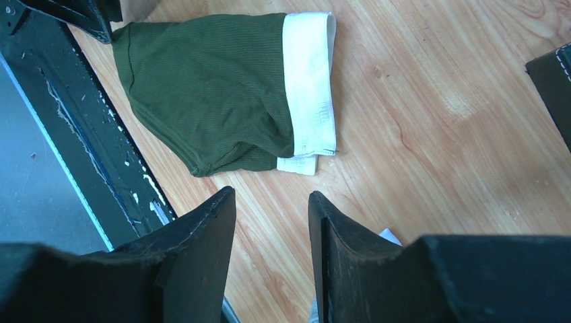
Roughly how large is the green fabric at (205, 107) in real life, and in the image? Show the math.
Actual size ≈ 14.8 cm
Opposite edges: (197, 18), (212, 173)
Apparent size = √((212 - 197)² + (173 - 18)²) = 156 px
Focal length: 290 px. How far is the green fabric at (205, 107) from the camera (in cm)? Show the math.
Depth = focal length × actual size / apparent size = 290 × 14.8 / 156 = 27.5 cm
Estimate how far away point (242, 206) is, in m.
0.299
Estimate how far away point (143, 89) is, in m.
0.306
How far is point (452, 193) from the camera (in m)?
0.224
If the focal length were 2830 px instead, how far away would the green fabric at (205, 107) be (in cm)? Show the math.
Depth = focal length × actual size / apparent size = 2830 × 14.8 / 156 = 268.5 cm
